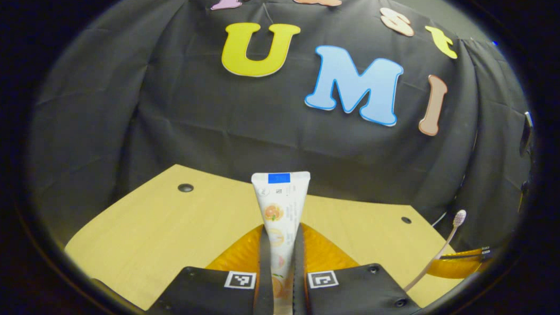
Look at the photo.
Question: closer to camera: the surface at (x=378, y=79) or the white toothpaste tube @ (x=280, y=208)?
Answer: The closer one is the white toothpaste tube @ (x=280, y=208).

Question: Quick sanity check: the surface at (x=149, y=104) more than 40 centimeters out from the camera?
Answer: Yes

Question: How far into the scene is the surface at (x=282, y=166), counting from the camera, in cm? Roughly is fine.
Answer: Somewhere near 65 centimeters.

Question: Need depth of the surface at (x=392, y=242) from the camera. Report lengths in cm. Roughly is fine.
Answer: 40 centimeters.

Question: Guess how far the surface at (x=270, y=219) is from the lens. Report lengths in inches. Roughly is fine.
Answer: 4 inches, roughly.

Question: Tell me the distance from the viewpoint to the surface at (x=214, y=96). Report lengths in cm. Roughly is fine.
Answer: Close to 59 centimeters.

